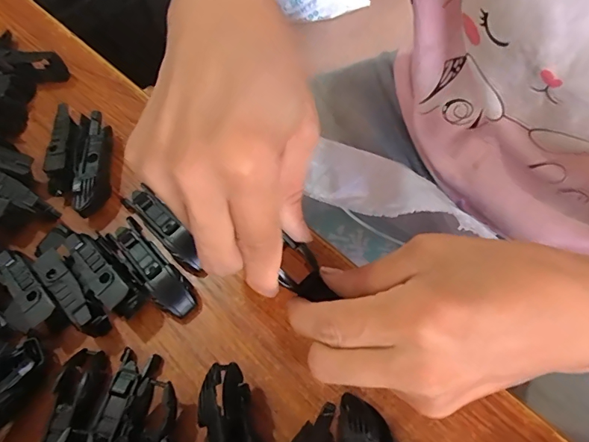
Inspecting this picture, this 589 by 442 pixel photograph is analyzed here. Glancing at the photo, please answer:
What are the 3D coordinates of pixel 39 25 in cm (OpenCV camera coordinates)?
(-22.3, -17.1, 37.2)

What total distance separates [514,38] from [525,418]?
0.613 feet

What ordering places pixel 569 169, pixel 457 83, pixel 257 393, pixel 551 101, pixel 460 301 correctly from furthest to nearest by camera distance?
pixel 457 83 → pixel 569 169 → pixel 551 101 → pixel 257 393 → pixel 460 301

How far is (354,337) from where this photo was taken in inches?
6.65

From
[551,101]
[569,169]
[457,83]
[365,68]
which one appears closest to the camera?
[551,101]

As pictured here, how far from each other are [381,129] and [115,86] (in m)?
0.240

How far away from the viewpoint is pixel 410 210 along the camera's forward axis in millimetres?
319

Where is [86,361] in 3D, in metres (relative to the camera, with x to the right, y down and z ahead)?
(-0.110, 0.075, 0.227)

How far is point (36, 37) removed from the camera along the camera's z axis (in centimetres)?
36.1

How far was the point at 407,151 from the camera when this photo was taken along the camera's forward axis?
0.421 m

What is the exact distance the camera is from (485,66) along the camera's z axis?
0.270 meters

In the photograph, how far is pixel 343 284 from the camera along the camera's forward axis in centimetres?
20.6

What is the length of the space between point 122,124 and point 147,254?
0.381 feet

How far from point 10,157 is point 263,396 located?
8.42 inches

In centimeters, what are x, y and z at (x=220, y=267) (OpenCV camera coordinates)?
(-3.0, 1.9, 17.9)

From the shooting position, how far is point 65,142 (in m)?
0.274

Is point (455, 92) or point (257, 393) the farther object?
point (455, 92)

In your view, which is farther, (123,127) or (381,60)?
(381,60)

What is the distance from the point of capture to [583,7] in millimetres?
201

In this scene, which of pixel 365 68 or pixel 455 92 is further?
pixel 365 68

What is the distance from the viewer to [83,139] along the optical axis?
276 millimetres

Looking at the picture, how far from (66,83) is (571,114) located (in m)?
0.339

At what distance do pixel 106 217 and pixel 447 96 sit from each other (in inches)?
10.01
